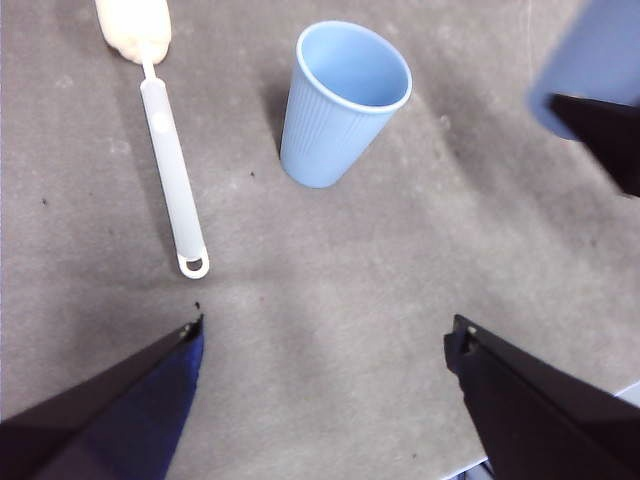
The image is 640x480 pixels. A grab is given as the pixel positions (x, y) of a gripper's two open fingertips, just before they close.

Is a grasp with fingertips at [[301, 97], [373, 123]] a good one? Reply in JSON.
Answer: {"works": false, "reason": "too_narrow"}

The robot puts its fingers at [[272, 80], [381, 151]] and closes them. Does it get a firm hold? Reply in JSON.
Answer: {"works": true}

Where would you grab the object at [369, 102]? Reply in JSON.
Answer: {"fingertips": [[284, 67], [397, 122]]}

